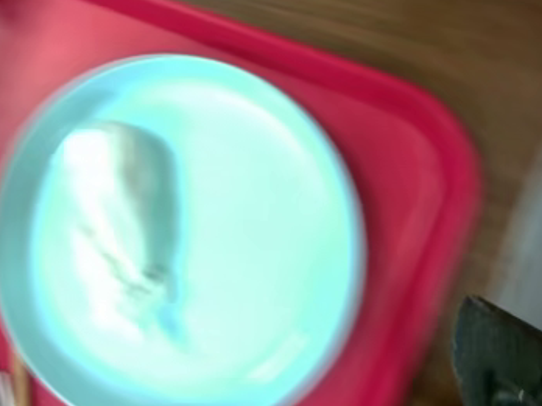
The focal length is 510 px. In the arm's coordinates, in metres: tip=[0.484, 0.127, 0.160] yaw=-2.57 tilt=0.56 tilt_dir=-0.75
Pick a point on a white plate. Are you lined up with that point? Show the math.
White plate: pixel (270, 231)
Where the gripper would land: (258, 241)
Error right in the picture ≈ 0.005 m
Error up in the picture ≈ 0.005 m
Picture right, in the arm's axes = (cos(yaw), sin(yaw)) = (cos(-2.57), sin(-2.57)) = (-0.841, -0.541)
Picture up, in the arm's axes = (-sin(yaw), cos(yaw)) = (0.541, -0.841)
Move = error right × picture right + error up × picture up = 0.005 × (-0.841, -0.541) + 0.005 × (0.541, -0.841) = (-0.001, -0.007) m
New position = tip + move = (0.484, 0.127) + (-0.001, -0.007) = (0.483, 0.120) m
Length of the move = √((-0.001)² + (-0.007)²) = 0.007 m
Lined up (within 0.02 m)? 0.007 < 0.02, so yes
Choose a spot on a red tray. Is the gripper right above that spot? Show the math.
Red tray: pixel (38, 21)
Where the gripper would land: (258, 241)
Error right in the picture ≈ -0.128 m
Error up in the picture ≈ 0.121 m
Picture right, in the arm's axes = (cos(yaw), sin(yaw)) = (cos(-2.57), sin(-2.57)) = (-0.841, -0.541)
Picture up, in the arm's axes = (-sin(yaw), cos(yaw)) = (0.541, -0.841)
Move = error right × picture right + error up × picture up = -0.128 × (-0.841, -0.541) + 0.121 × (0.541, -0.841) = (0.173, -0.033) m
New position = tip + move = (0.484, 0.127) + (0.173, -0.033) = (0.657, 0.094) m
Length of the move = √(0.173² + (-0.033)²) = 0.176 m
Lined up (within 0.02 m)? 0.176 ≥ 0.02, so no
